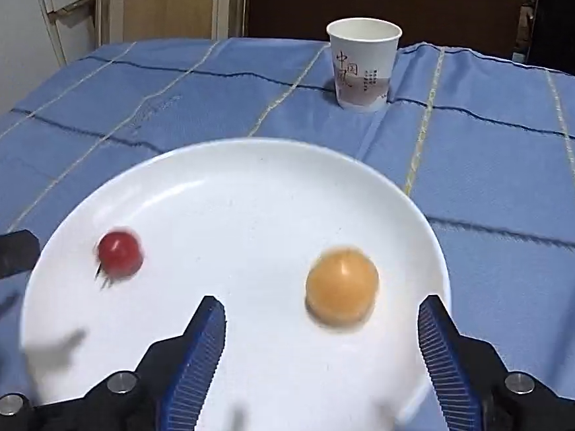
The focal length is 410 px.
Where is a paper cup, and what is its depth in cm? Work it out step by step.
Location: (362, 67)
Edges: (331, 58), (392, 68)
Apparent span = √((392 - 331)² + (68 - 58)²) = 62 px
Actual span ≈ 6.0 cm
Depth = focal length · actual span / apparent span = 410 · 6.0 / 62 = 39.7 cm
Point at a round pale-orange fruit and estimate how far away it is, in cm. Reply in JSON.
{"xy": [342, 286], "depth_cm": 21.1}
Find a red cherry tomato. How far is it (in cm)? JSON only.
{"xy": [120, 250], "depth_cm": 23.6}
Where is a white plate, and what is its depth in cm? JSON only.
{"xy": [255, 173], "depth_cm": 30.7}
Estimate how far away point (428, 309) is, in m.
0.111
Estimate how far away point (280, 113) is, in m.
0.410
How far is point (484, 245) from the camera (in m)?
0.275
